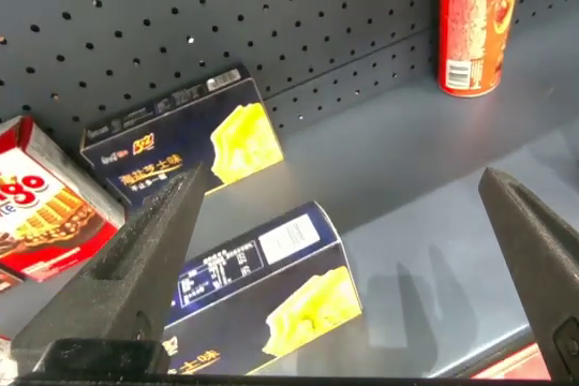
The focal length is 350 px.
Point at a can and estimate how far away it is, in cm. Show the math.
Position in the image: (473, 19)
Opposite edges: (439, 47), (504, 49)
Size in pixels = sqrt((504 - 439)^2 + (49 - 47)^2) = 65 px
Real size ≈ 6.4 cm
Depth = focal length * real size / size in pixels = 350 * 6.4 / 65 = 34.5 cm
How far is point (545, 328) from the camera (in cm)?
9.0
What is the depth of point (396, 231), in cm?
31.0
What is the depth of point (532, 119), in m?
0.356
